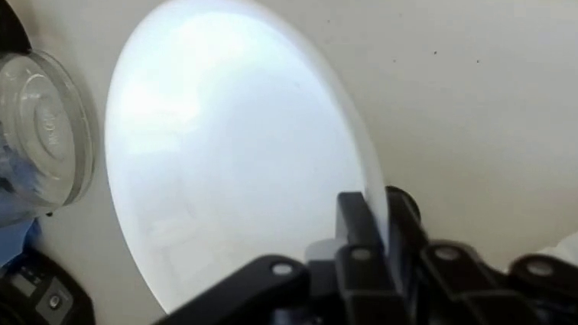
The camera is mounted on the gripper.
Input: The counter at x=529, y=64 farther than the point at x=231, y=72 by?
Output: 4.9 cm behind.
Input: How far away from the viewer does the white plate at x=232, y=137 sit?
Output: 22.6 cm from the camera.
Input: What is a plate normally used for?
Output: Serving or holding food
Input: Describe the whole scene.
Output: A black gripper is at the edge of a shiny white plate, above a pale surface with a few dark specks. A clear glass container is at the left, with something blue and a black object below it. Part of something white shows at the right edge.
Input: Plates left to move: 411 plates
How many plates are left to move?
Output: There are 411 plates left to move.
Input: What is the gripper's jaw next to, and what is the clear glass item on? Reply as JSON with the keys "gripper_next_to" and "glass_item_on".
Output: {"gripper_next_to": "rim of the white plate", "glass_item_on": "pale surface"}
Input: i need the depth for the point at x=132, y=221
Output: Approximately 23.7 cm.
